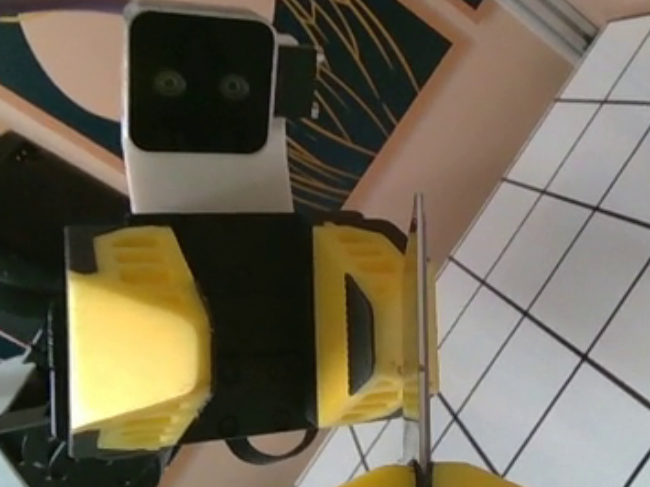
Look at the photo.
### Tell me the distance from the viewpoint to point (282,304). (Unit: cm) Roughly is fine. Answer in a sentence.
The range from the camera to point (282,304) is 22 centimetres.

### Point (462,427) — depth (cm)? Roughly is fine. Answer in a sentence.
Point (462,427) has a depth from the camera of 55 centimetres.

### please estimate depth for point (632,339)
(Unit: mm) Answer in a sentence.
Point (632,339) sits 432 millimetres from the camera.

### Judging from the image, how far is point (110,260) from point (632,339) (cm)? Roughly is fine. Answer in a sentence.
Measured point to point, point (110,260) and point (632,339) are 36 centimetres apart.

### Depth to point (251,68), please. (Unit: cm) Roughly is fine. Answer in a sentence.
Point (251,68) lies at roughly 22 centimetres from the camera.

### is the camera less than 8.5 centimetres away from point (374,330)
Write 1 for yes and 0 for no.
0

